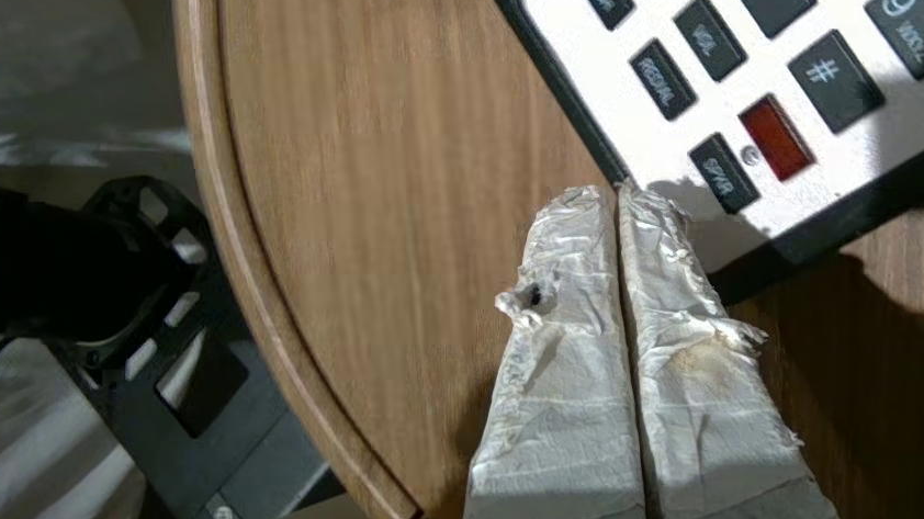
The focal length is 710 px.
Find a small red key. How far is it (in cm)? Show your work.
Location: (775, 131)
Endpoints: (755, 105), (798, 173)
Apparent span = √((798 − 755)² + (173 − 105)²) = 80 px
Physical span ≈ 1.4 cm
Distance = focal length × physical span / apparent span = 710 × 1.4 / 80 = 12.4 cm
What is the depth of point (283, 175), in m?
0.258
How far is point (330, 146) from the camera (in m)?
0.243
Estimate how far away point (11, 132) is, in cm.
48.6
